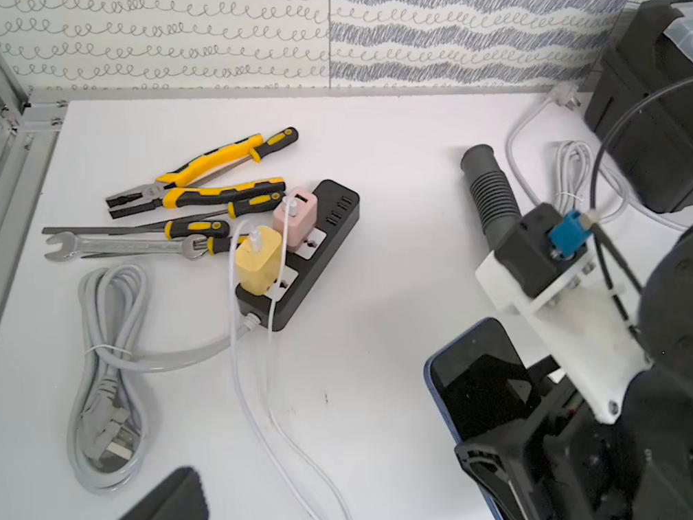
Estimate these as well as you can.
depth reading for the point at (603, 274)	0.20 meters
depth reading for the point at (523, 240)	0.21 meters
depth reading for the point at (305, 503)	0.38 meters
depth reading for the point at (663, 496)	0.08 meters
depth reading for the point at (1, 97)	0.62 meters
